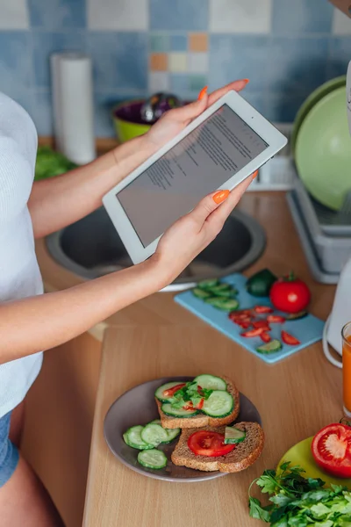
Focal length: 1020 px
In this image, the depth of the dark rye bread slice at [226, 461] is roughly 51 in.
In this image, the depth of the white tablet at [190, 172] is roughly 58 in.
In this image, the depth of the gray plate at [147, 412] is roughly 55 in.
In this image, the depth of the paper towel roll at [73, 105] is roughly 87 in.
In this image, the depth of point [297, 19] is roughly 86 in.
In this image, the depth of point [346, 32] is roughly 86 in.
